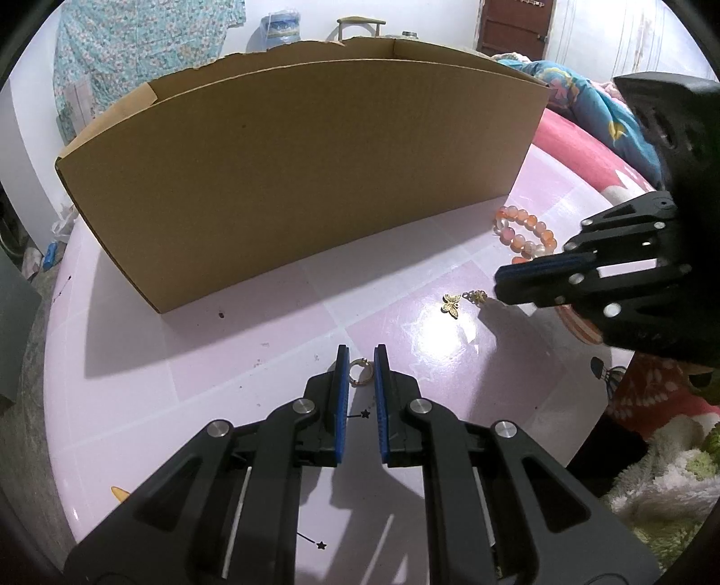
Q1. depth from camera for the open brown cardboard box seen at (x=293, y=189)
A1. roughly 5 inches

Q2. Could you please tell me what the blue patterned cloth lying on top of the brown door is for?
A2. There's no cloth on the door.

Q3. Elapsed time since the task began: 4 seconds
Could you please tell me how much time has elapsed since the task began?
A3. 4 seconds

Q4. What's nearer the camera in this picture, the surface at (x=508, y=389) or the surface at (x=332, y=277)?
A4. the surface at (x=508, y=389)

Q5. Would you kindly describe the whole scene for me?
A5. A black two-fingered gripper reaches over a pale pink and white table, with another black gripper at the right. A large cardboard container stands on the table, with a beaded loop and small gold-coloured jewellery nearby. Behind it are a white wall, a hanging patterned cloth and a dark reddish-brown door.

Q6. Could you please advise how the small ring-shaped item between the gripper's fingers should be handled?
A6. Please grip it lightly and keep it steady, as it is small and could slip or bend.

